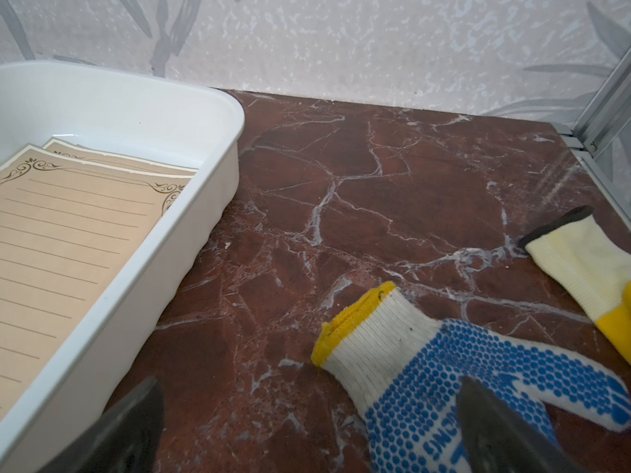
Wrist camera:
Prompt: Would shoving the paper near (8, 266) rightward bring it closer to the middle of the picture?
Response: yes

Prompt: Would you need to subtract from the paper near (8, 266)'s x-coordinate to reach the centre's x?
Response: no

